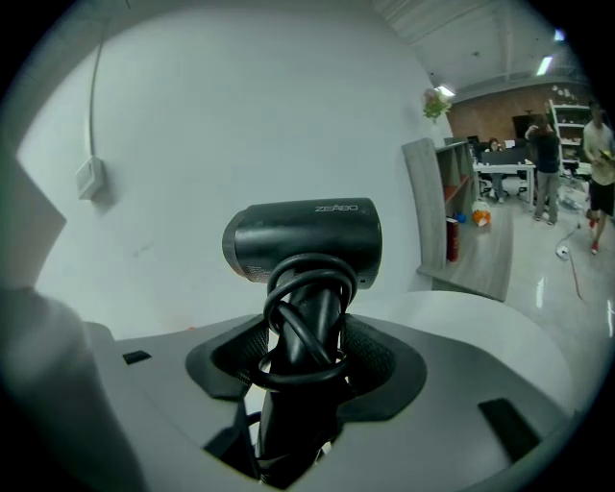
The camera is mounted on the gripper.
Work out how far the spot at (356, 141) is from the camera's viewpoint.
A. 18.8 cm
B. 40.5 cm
B. 40.5 cm
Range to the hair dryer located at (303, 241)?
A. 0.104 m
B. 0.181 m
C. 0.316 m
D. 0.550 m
A. 0.104 m
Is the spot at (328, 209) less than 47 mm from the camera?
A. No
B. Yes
A. No
